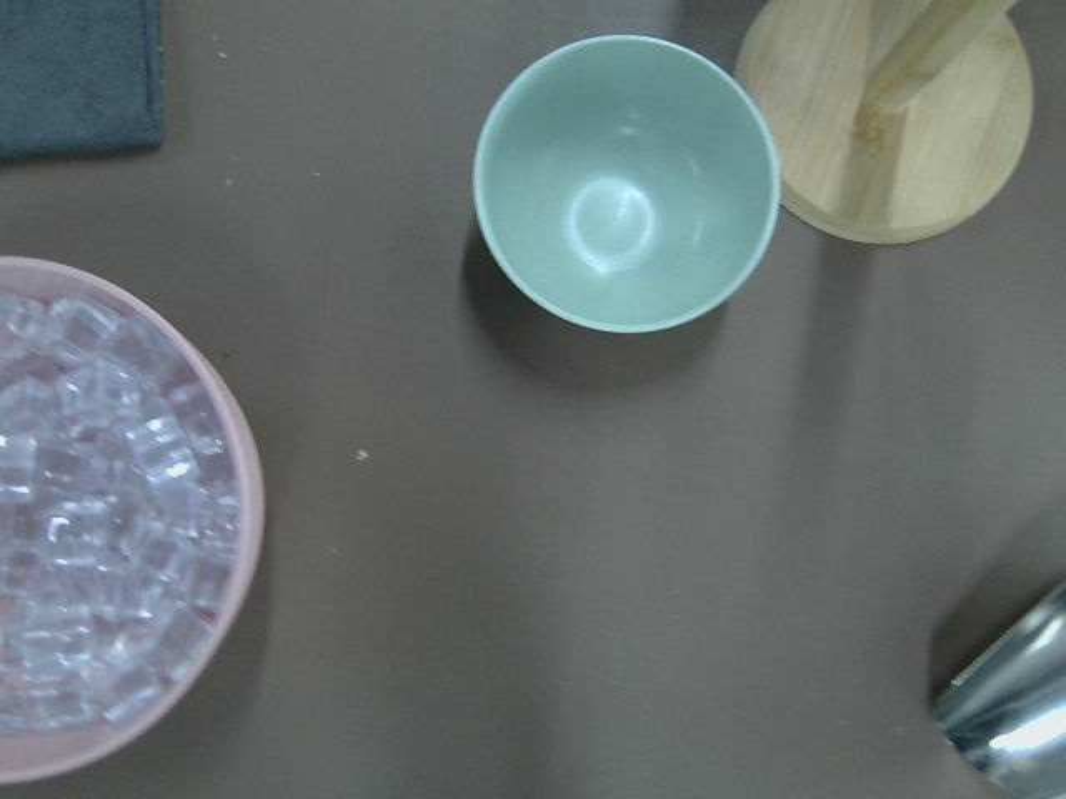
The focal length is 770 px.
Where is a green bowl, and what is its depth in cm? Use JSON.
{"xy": [627, 183], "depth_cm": 38.5}
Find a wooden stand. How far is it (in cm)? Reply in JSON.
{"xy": [893, 104], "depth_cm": 37.3}
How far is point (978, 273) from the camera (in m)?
0.39
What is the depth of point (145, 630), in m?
0.32
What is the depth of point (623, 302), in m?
0.37
